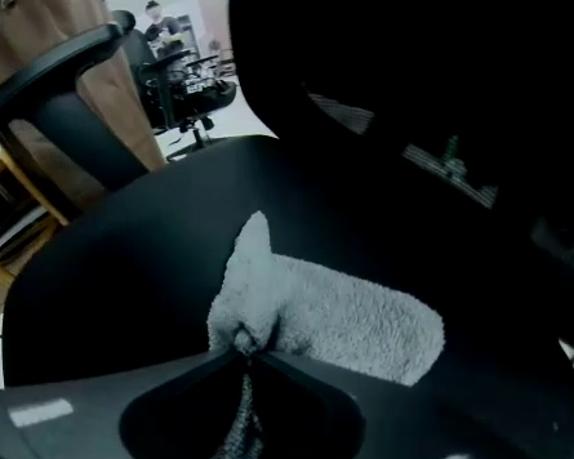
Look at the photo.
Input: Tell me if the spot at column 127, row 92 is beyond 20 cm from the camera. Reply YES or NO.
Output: YES.
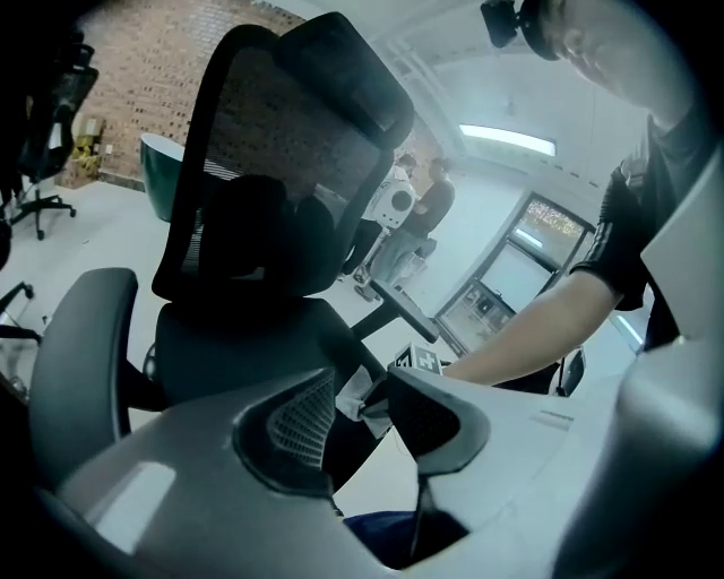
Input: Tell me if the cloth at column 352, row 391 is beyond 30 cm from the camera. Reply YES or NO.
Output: YES.
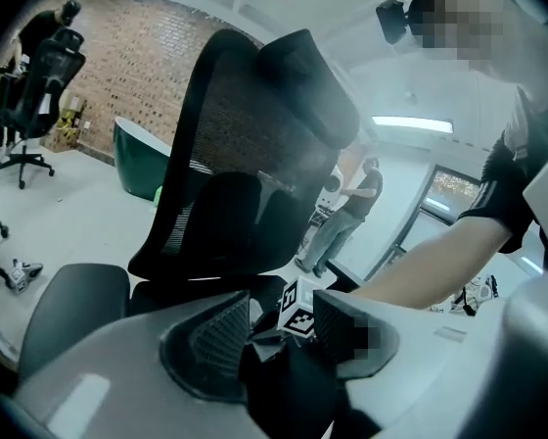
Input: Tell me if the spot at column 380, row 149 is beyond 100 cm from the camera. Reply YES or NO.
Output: YES.
